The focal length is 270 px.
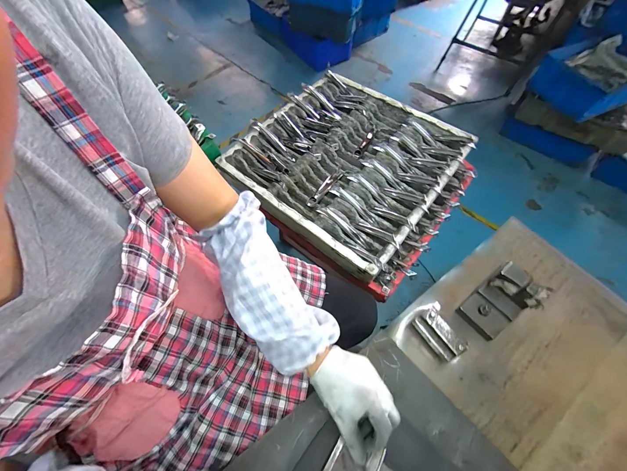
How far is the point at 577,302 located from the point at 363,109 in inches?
28.38

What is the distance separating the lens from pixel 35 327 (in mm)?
189

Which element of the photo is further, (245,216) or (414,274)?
(414,274)

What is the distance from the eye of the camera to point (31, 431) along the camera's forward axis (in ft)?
0.64

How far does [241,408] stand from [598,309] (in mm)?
599

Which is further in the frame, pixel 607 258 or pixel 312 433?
pixel 607 258

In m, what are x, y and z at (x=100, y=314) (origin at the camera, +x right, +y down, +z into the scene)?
(-0.180, 0.067, 0.228)

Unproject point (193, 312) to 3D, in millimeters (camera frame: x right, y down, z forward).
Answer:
(-175, 111, 391)

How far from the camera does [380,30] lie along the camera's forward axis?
6.840 ft

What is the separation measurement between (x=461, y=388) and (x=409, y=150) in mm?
631

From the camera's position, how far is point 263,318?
36.3 centimetres

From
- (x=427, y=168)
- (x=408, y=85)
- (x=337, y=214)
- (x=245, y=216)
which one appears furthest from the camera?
(x=408, y=85)

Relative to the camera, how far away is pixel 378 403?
1.046 ft

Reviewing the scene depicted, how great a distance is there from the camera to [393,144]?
31.66 inches

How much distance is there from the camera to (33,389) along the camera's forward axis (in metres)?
0.19

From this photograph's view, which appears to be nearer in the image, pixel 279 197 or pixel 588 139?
pixel 279 197

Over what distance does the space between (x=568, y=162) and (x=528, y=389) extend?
1.75m

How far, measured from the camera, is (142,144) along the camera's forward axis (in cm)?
25.3

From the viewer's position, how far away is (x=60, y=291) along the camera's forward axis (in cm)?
20.0

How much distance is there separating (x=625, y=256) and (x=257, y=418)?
1.83m

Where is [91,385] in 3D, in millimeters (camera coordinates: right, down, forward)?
(-186, 125, 225)

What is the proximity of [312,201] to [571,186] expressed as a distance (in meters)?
1.64

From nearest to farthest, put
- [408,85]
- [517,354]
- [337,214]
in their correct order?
[517,354], [337,214], [408,85]
